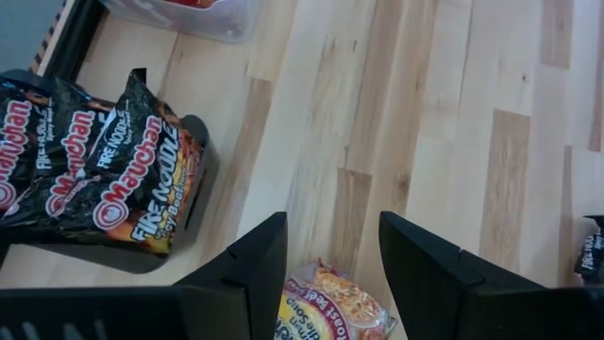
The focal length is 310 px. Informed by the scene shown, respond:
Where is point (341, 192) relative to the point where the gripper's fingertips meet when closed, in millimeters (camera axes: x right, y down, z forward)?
(30, 2, 234)

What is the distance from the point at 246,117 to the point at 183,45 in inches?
4.81

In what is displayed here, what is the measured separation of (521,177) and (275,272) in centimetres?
37.9

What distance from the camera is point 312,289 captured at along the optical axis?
0.29 meters

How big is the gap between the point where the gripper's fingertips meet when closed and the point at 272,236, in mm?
32

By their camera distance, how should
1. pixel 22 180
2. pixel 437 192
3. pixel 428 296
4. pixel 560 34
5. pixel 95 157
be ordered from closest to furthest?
pixel 428 296 → pixel 95 157 → pixel 22 180 → pixel 437 192 → pixel 560 34

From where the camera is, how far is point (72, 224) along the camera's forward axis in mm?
204

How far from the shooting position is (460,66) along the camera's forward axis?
380 millimetres

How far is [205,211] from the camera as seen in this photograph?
13.17 inches

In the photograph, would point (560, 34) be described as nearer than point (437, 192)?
No

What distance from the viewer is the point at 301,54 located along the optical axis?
1.233ft

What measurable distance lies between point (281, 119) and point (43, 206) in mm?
233

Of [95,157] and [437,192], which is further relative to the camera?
[437,192]

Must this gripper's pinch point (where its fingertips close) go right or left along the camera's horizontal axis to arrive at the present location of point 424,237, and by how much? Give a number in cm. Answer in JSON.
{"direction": "right", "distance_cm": 2.2}

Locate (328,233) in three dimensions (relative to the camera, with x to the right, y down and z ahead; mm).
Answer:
(26, 66, 334)

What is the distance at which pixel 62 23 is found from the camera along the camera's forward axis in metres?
0.35

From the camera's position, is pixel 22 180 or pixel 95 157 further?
pixel 22 180

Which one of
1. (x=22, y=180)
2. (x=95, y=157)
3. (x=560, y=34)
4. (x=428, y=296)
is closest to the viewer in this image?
(x=428, y=296)

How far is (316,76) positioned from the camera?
1.216 feet

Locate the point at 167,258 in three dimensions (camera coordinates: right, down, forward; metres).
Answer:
(-0.117, 0.073, 0.259)

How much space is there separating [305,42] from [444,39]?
0.18m

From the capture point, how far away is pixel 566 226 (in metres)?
0.35

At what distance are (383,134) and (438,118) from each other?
0.07m

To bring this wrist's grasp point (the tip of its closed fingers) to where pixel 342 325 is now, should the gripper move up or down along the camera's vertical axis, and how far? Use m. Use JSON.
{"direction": "down", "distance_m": 0.119}

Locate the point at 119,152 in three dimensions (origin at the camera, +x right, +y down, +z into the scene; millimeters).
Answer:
(-140, -16, 229)

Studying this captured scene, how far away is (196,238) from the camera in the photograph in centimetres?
32.8

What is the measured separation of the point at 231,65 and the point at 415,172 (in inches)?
9.94
